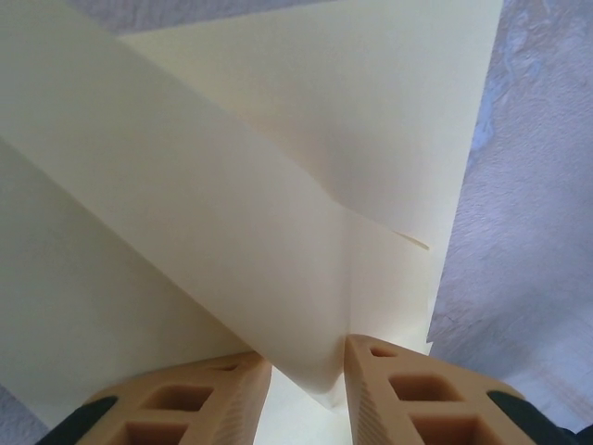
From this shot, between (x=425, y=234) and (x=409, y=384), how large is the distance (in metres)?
0.04

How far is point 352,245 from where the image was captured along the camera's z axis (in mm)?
88

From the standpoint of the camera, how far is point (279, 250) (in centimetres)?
7.7

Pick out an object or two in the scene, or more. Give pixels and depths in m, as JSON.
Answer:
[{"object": "paper", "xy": [278, 232], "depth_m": 0.075}]

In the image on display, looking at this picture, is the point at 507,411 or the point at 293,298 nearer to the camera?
the point at 507,411

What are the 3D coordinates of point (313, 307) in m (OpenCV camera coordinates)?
(0.005, 0.021, 0.088)

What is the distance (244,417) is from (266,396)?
0.02 m

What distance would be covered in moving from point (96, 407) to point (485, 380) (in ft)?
0.23

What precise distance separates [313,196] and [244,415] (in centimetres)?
5.0

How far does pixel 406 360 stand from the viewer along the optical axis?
0.07 metres

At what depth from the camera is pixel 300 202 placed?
0.248 ft

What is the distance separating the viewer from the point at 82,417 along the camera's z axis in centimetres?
5.8

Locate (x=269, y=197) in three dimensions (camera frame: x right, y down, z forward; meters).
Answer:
(-0.005, -0.004, 0.072)

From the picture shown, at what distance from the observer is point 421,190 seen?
0.09 meters

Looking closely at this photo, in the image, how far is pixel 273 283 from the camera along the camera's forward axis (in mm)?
80

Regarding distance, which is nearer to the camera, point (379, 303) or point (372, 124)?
point (372, 124)

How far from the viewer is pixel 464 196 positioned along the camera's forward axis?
0.10m
